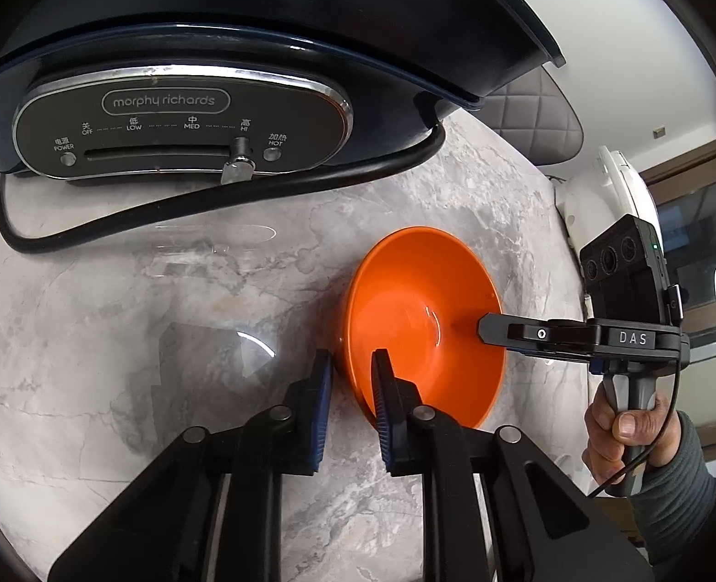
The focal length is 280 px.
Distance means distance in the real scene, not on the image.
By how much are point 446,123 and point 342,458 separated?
30.8 centimetres

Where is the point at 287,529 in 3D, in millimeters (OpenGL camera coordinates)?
(-35, -121, -102)

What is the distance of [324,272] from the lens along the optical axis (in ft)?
0.468

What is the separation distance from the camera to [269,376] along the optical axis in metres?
0.118

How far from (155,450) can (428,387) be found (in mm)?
154

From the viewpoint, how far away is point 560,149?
0.528 m

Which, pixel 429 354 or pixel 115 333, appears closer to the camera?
pixel 115 333

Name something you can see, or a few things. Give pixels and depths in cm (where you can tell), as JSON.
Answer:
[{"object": "orange bowl", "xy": [424, 323], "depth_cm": 17.4}, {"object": "grey marble counter", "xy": [131, 342], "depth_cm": 8.8}, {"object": "black power cord", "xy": [314, 177]}]

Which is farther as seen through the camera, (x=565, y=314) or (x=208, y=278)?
(x=565, y=314)

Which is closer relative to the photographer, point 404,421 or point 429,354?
point 404,421

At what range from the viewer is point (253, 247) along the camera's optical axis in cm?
12.5

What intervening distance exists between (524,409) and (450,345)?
14.1 cm

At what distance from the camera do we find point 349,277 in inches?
5.92

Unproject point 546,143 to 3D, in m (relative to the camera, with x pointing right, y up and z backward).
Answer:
(0.489, 0.378, -0.536)

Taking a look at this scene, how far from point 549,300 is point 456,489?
1.106 feet

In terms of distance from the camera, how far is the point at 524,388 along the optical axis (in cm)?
23.0

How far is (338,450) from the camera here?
0.416ft

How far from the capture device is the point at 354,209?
161 mm
